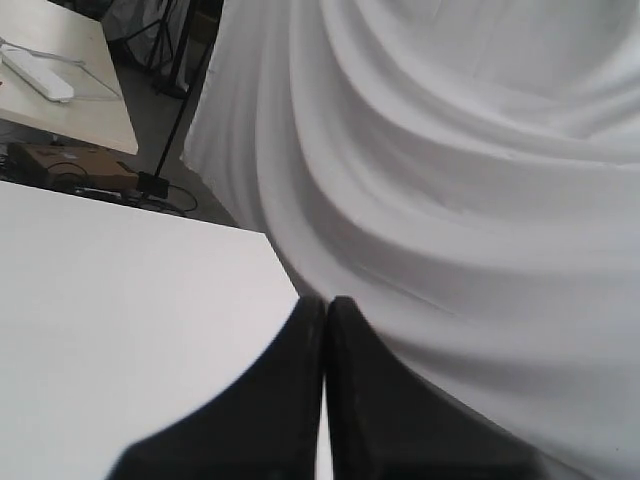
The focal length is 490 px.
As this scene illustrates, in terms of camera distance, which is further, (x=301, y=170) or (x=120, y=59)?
(x=120, y=59)

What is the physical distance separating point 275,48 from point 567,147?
1.241 meters

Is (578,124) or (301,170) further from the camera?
(301,170)

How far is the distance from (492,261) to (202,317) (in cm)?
71.2

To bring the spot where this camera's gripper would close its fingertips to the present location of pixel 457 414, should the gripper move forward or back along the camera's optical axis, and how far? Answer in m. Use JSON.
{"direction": "back", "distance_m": 0.052}

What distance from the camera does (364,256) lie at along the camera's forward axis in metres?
1.526

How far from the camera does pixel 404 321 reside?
137.7cm

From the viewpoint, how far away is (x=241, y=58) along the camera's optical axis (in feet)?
6.918

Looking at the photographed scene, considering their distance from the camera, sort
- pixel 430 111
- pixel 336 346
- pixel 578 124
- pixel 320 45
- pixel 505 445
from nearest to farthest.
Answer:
pixel 505 445
pixel 336 346
pixel 578 124
pixel 430 111
pixel 320 45

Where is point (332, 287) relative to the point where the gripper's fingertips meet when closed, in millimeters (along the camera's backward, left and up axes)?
(-1493, -41, -189)

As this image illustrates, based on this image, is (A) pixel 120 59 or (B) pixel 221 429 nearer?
(B) pixel 221 429

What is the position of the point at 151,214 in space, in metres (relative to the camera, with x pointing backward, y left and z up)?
(-1.058, 0.360, 0.011)

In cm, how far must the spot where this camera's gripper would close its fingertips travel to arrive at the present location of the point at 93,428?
56.2

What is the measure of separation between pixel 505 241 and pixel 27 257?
98.5cm

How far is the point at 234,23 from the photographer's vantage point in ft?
7.043

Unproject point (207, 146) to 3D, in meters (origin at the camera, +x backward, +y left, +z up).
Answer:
(-2.304, 0.524, 0.341)

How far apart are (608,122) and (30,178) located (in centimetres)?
219.8

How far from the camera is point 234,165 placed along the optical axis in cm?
213.6

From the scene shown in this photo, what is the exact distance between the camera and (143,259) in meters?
0.903

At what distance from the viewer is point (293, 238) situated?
1.814 m

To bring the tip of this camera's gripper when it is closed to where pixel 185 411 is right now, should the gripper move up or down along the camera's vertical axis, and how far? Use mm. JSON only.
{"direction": "down", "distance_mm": 219}

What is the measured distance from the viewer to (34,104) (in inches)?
56.84

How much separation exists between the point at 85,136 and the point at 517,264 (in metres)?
1.221

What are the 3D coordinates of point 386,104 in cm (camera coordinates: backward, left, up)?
(-153.6, -20.8, 35.8)

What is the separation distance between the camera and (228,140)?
217.3 cm

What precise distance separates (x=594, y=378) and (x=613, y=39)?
2.340ft

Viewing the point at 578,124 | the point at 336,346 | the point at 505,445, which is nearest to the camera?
the point at 505,445
